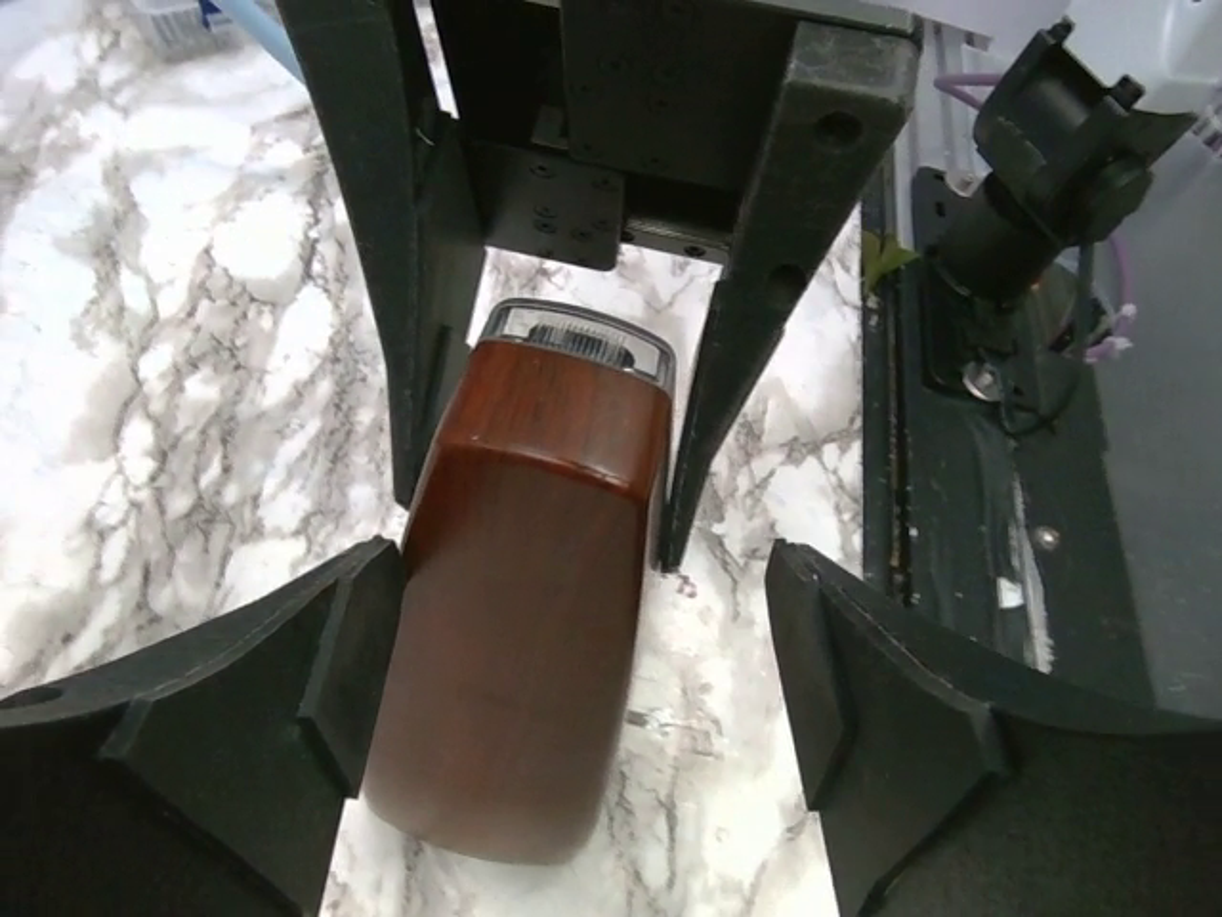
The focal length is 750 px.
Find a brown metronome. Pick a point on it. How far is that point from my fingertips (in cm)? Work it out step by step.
Where the fingertips would meet: pixel (583, 562), depth ≈ 14.9 cm
Brown metronome: pixel (527, 543), depth ≈ 13.3 cm
Ahead = object depth - fingertip depth = 13.3 - 14.9 = -1.6 cm
Right of the fingertips ≈ -0.9 cm
Down from the fingertips ≈ -0.5 cm
Total distance = √(ahead² + right² + down²) = √((-1.6)² + (-0.9)² + (-0.5)²) = 1.9 cm
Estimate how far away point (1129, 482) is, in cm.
42.2
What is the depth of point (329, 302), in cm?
37.8
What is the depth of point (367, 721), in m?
0.13
